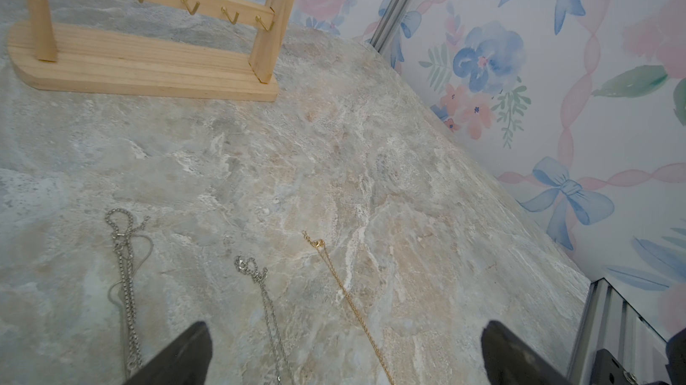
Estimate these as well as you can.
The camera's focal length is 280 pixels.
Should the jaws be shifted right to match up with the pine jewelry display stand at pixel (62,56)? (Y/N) N
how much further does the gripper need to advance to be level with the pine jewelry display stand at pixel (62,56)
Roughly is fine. 8in forward.
